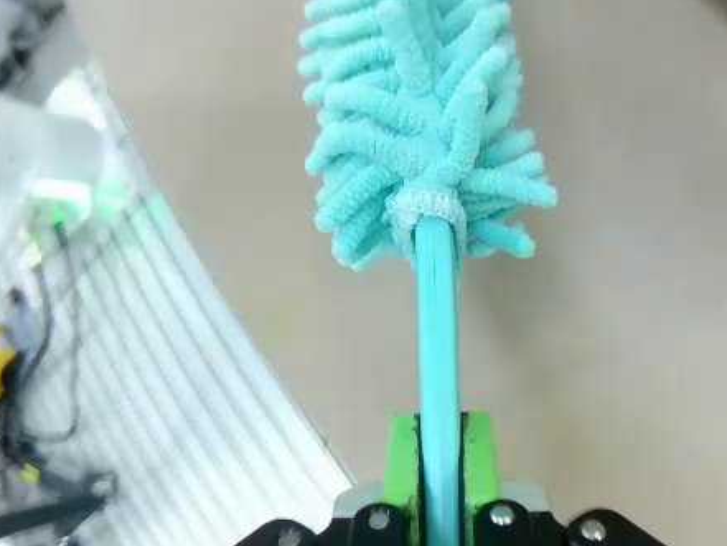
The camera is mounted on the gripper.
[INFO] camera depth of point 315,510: 22 inches.
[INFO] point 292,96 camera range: 18 inches.
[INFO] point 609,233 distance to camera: 14 inches.
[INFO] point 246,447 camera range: 23 inches.
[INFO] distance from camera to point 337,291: 16 inches.
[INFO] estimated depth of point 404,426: 5 inches.
